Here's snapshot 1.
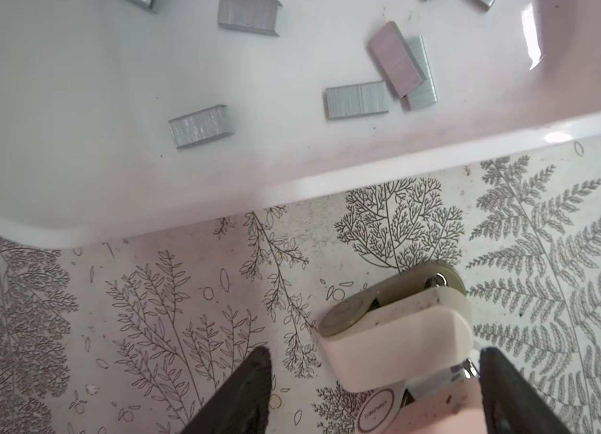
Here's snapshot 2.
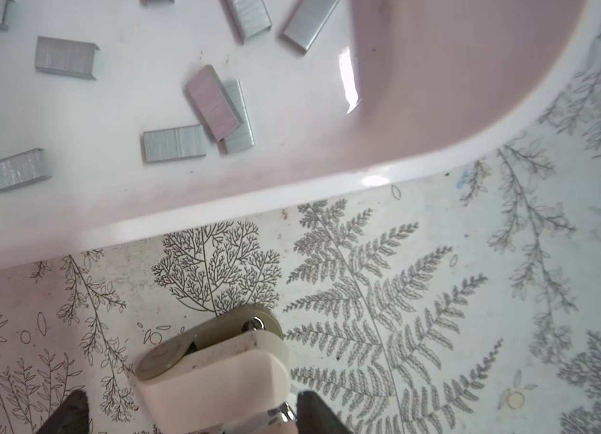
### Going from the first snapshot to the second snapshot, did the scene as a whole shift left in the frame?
Yes.

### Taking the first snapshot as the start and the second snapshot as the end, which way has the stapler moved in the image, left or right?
Left.

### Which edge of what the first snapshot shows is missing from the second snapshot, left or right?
Left.

